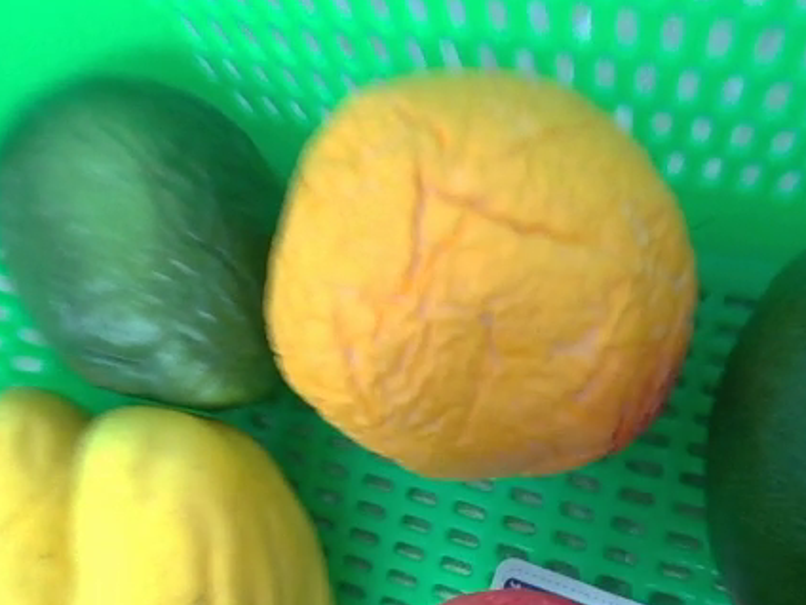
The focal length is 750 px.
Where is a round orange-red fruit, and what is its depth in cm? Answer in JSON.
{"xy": [483, 278], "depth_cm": 10.7}
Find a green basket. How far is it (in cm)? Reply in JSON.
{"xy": [797, 86], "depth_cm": 11.5}
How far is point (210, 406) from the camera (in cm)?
15.2
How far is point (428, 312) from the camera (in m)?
0.109
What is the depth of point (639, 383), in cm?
11.7
